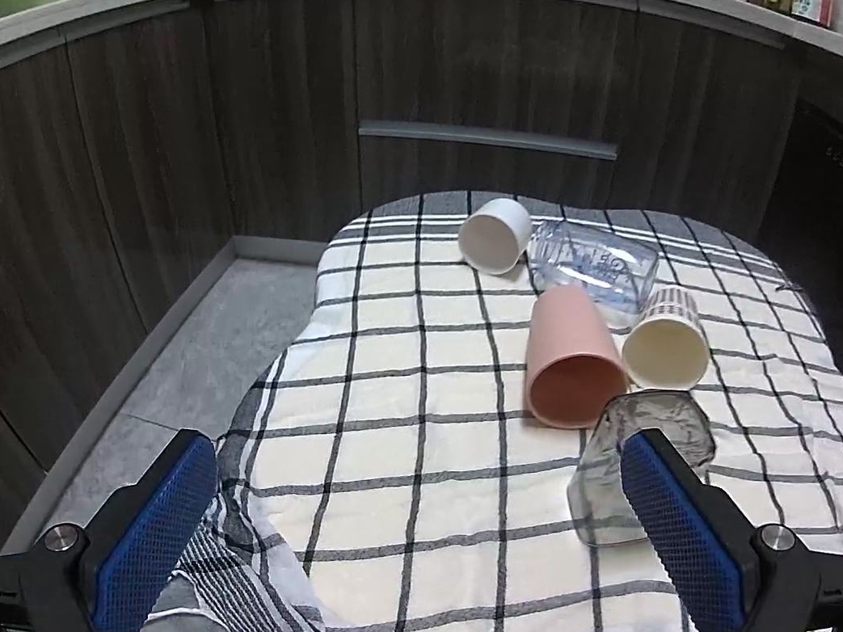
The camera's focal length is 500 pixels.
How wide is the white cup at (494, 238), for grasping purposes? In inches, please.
3.3

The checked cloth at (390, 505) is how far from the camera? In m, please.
0.303

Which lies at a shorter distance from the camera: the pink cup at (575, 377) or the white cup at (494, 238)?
pink cup

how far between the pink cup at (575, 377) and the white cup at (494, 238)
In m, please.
0.190

